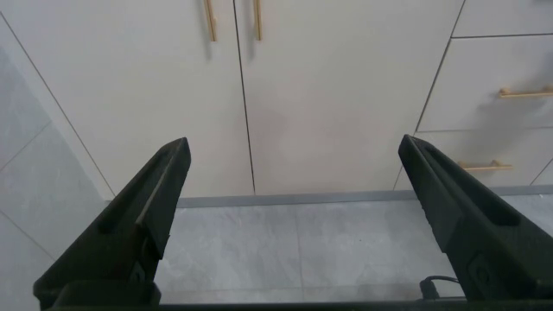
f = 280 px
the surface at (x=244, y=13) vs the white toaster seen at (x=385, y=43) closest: Not in view.
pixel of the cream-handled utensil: No cream-handled utensil in this image.
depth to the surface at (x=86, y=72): 0.56 m.
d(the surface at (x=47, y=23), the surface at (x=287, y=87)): 0.46 m.
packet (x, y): Not found.
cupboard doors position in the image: (x=328, y=86)
